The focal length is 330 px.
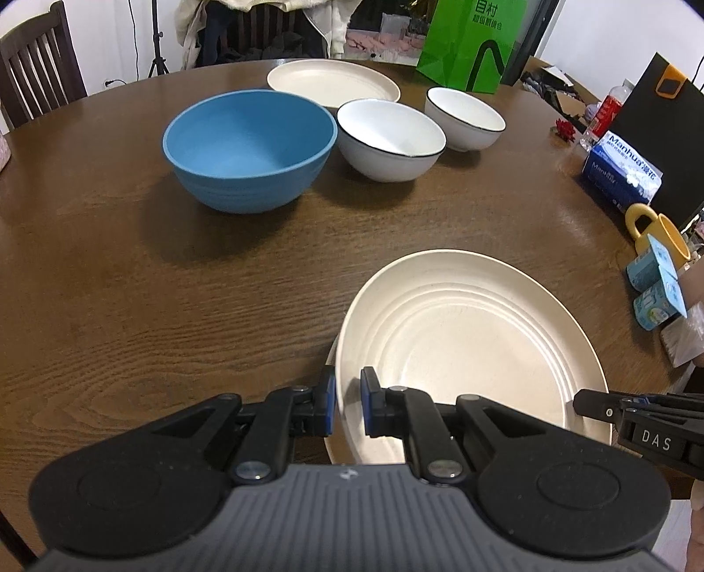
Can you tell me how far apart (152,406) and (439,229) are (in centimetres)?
29.4

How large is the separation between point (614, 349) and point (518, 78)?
2.79 metres

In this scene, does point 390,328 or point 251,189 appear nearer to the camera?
point 390,328

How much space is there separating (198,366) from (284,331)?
0.221 ft

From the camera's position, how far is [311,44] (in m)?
1.02

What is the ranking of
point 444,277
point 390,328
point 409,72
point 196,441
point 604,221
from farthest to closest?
point 409,72
point 604,221
point 444,277
point 390,328
point 196,441

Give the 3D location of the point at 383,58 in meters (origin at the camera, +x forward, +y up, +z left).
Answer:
(2.200, 1.940, -0.273)

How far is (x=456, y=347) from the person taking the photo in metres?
0.20

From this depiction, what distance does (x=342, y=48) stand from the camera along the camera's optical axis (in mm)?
1084

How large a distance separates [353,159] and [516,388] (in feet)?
0.80

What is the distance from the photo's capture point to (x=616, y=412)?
15.2 cm

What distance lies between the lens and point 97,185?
0.27 meters

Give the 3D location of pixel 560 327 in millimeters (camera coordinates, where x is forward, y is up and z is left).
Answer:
(212, -25, -158)

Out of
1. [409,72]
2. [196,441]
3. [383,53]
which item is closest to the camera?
[196,441]

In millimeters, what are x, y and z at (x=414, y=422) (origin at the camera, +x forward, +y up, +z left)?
(82, -34, -17)

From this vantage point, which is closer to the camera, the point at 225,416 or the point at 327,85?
the point at 225,416

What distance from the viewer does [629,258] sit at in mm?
386

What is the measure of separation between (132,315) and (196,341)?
6.1 centimetres

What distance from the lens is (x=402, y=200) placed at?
32.8cm

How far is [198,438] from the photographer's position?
0.07 m

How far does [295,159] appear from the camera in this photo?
29.7 centimetres

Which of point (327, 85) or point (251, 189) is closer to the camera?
point (251, 189)

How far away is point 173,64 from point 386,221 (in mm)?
1615
